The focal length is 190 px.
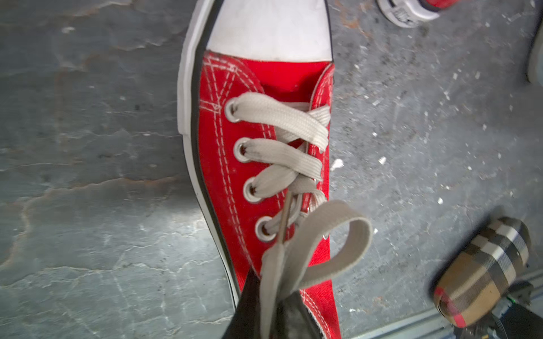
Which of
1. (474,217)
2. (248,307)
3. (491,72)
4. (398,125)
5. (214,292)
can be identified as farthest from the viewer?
(474,217)

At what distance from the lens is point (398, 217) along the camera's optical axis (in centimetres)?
20.7

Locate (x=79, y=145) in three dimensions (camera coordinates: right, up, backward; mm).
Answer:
(-109, 9, -108)

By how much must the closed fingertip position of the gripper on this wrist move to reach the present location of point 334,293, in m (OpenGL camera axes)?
(0.066, -0.078, -0.104)

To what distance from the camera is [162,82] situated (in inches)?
4.51

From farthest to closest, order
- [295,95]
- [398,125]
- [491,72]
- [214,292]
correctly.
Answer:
[491,72] → [398,125] → [214,292] → [295,95]

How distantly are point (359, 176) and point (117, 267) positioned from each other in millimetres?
200

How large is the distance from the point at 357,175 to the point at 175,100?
159mm

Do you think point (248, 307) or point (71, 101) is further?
point (71, 101)

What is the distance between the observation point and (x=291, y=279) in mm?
65

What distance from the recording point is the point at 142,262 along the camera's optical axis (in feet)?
0.431

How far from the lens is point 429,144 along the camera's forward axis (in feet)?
0.655

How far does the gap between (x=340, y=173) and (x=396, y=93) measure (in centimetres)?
8.5

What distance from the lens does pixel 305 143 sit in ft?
0.284

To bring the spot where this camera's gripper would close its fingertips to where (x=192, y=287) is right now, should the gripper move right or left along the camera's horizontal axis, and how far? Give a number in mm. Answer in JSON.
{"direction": "left", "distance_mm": 61}

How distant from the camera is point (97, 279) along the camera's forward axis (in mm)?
124

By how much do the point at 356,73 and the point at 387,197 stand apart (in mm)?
120

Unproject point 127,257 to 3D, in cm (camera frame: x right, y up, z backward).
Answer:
(-9.6, -6.0, -12.7)

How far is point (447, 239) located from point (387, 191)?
0.140 m

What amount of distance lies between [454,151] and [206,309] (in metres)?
0.295

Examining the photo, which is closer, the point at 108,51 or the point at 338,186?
the point at 108,51

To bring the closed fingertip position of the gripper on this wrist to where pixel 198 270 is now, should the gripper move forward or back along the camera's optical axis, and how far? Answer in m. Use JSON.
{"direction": "forward", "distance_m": 0.050}

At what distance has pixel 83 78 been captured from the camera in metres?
0.103

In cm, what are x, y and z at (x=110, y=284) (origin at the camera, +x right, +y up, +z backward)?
(-10.8, -7.7, -12.7)

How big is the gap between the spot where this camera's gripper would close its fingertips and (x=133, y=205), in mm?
96

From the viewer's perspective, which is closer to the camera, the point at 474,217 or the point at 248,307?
the point at 248,307

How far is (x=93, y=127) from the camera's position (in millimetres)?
108
